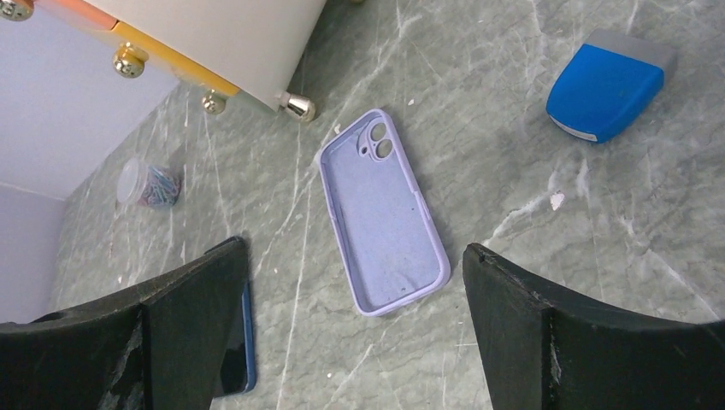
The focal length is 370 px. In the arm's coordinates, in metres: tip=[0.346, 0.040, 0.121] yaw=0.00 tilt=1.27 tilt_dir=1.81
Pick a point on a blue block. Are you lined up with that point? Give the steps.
Blue block: pixel (605, 90)
Where the gripper would land if lowered vertically: (469, 277)
Offset right in the picture ≈ 0.092 m
Offset up in the picture ≈ 0.087 m
Picture right, in the arm's axes = (cos(yaw), sin(yaw)) = (cos(0.00), sin(0.00)) = (1.000, 0.000)
Picture up, in the arm's axes = (-sin(yaw), cos(yaw)) = (0.000, 1.000)
Move = offset right × picture right + offset up × picture up = 0.092 × (1.000, 0.000) + 0.087 × (0.000, 1.000) = (0.092, 0.087) m
New position = tip + move = (0.346, 0.040) + (0.092, 0.087) = (0.438, 0.127) m
Distance to move = √(0.092² + 0.087²) = 0.127 m
Lined up (within 0.02 m)? 0.127 ≥ 0.02, so no
